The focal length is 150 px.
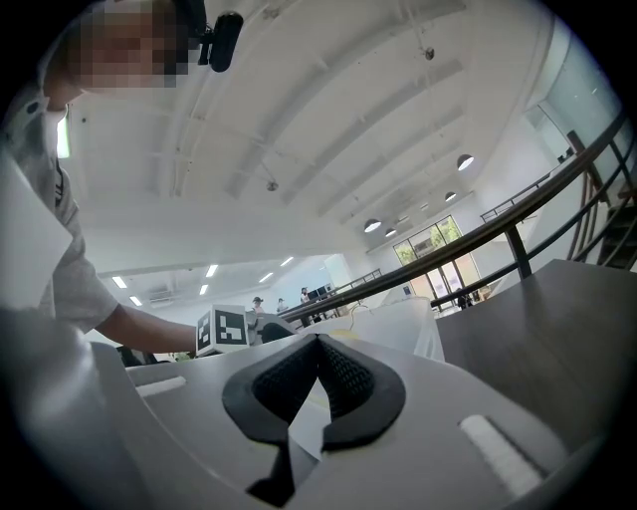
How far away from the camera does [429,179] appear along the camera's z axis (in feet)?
16.09

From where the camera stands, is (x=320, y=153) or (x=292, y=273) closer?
(x=320, y=153)

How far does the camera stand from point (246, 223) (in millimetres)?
3029

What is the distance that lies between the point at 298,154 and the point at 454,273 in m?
8.43

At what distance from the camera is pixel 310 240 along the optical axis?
449.2cm

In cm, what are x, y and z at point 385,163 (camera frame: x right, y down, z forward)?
(201.6, -278.6, 375.9)

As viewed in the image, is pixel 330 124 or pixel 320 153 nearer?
pixel 330 124

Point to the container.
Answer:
(398, 324)

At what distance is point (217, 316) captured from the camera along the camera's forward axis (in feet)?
0.62

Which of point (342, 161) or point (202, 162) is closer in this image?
point (202, 162)

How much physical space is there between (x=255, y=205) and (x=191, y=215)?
1.52m

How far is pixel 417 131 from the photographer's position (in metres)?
2.97

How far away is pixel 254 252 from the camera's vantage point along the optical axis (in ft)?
9.60

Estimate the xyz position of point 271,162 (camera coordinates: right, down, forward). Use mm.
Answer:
(-952, -2019, 2782)

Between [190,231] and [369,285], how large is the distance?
109.48 inches

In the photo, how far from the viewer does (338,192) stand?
4716mm

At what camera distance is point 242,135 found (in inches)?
75.95

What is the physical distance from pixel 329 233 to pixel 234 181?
3.62m
